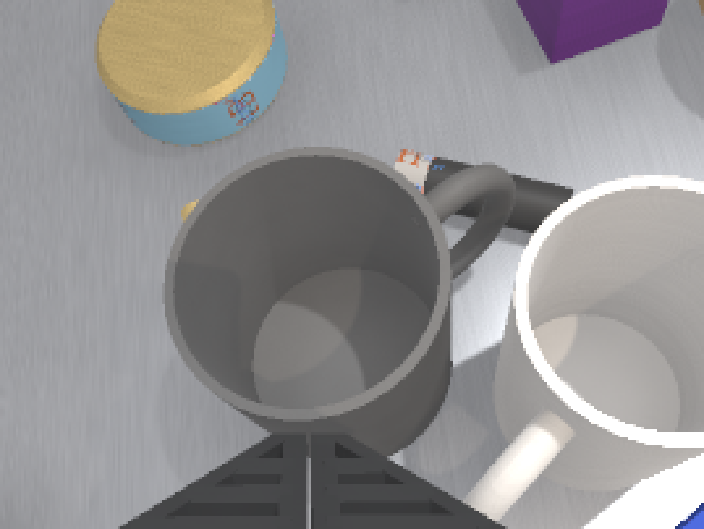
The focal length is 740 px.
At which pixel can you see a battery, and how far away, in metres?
[529, 192], 0.291 metres

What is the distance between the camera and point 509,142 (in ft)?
1.063

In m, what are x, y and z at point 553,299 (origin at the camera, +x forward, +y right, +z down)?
(0.263, 0.070, 0.012)

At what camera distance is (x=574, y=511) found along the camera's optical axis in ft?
0.872

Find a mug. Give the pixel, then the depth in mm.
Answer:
(328,291), 304 mm

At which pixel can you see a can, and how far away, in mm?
(192, 51), 321 mm

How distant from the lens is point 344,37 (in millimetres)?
356

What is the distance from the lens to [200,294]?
23.5 centimetres

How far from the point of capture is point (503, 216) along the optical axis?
0.260 metres

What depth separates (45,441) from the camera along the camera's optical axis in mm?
300

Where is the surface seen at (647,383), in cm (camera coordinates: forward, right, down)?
(27.5, 10.7, 4.3)

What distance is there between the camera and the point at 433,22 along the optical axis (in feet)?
1.158

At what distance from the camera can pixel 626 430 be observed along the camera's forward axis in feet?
0.559
